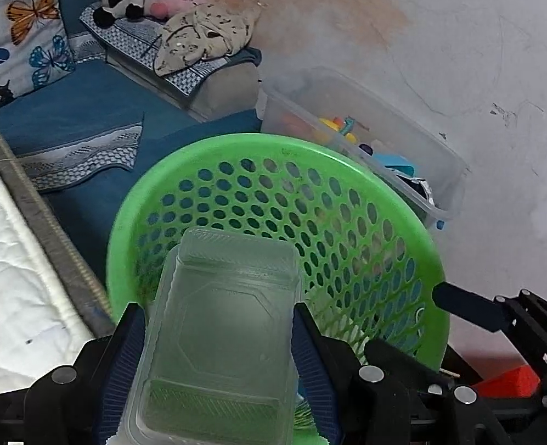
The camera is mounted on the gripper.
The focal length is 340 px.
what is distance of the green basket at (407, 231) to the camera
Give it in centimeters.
Somewhere near 30.6 cm.
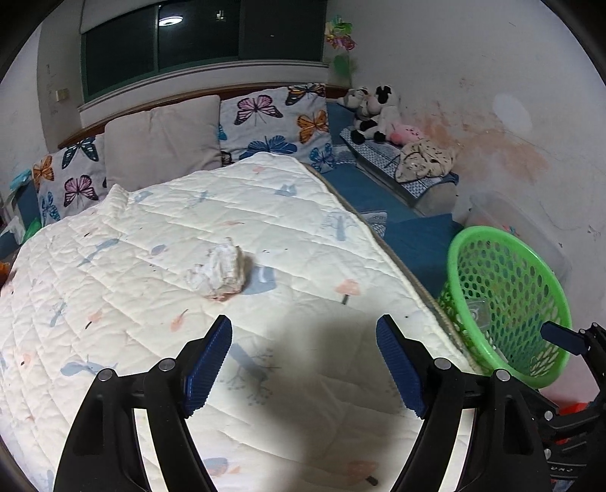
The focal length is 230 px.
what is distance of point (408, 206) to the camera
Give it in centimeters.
Somewhere near 96.0 cm.
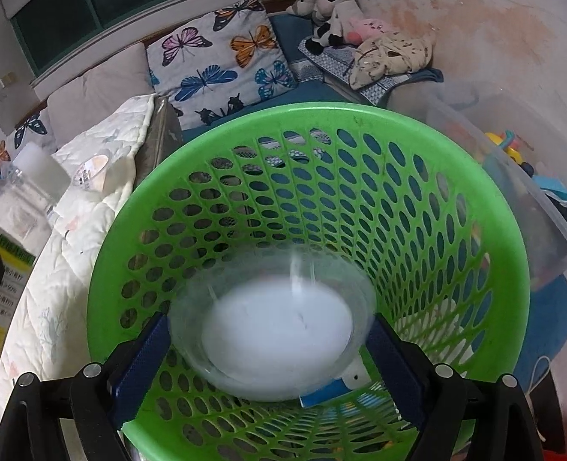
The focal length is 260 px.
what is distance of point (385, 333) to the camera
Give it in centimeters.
Somewhere near 9.3 cm.
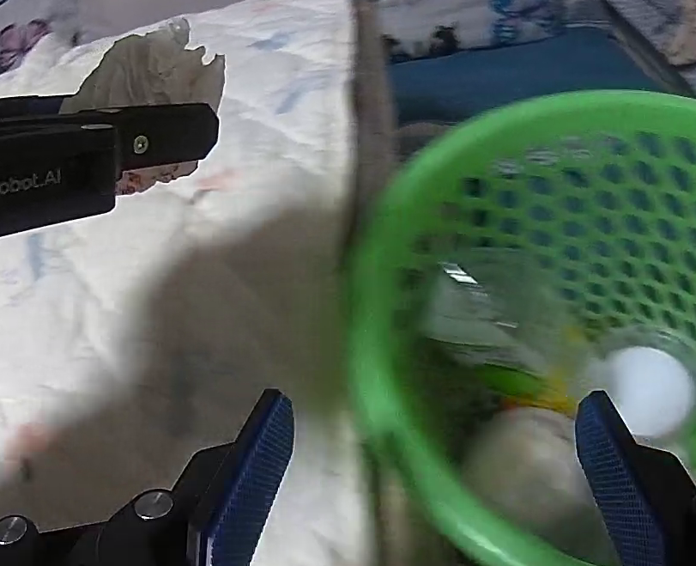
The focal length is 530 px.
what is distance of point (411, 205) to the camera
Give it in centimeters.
Somewhere near 23.2 cm.
